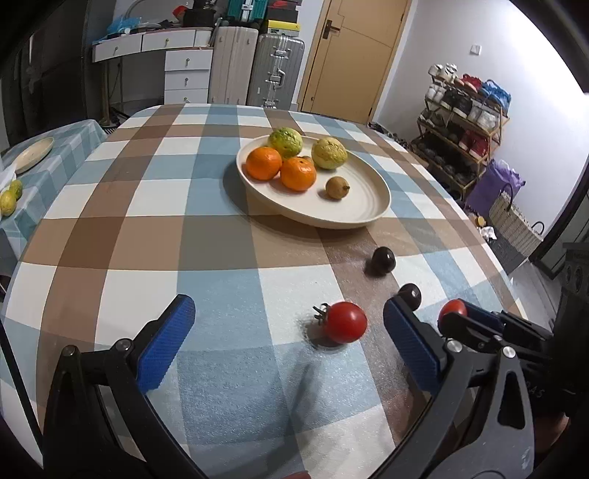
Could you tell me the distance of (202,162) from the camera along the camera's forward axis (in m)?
0.31

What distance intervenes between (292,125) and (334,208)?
318mm

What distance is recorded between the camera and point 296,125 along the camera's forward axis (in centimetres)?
51.2

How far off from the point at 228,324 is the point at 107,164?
32.1 cm

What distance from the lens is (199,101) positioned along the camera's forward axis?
1.54 metres

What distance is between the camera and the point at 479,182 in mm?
1200

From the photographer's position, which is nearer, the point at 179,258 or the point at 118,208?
the point at 179,258

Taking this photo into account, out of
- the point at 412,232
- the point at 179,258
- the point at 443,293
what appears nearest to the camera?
the point at 179,258

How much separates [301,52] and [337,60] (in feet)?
3.11

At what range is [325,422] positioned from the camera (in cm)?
12.0

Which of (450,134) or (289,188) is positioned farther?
(450,134)

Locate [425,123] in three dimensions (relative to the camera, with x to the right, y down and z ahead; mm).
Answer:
(1220, -955, 1579)

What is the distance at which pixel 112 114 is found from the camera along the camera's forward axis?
1521mm

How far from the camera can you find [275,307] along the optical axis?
7.24 inches

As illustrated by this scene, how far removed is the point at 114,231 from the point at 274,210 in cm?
18.9

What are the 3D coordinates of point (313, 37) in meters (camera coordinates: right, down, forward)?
(0.270, -2.088, 1.765)

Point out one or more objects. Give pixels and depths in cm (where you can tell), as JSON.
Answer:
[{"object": "small plate", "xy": [31, 155]}, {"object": "shoe rack", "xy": [464, 122], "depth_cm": 128.6}]

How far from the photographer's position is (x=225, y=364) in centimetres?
14.0
